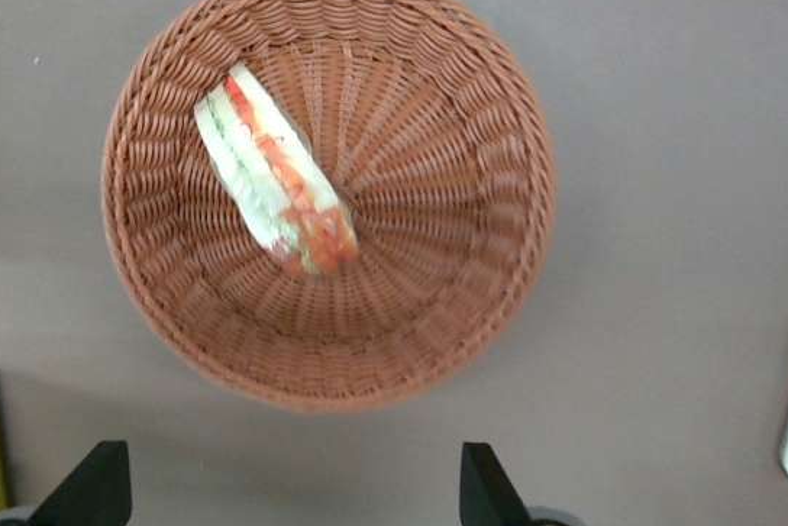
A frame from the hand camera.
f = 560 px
> I need the distance from the fingertips to the wicker basket at (x=483, y=206). Report lengths in cm. Tell me briefly.
Distance is 28.1 cm.
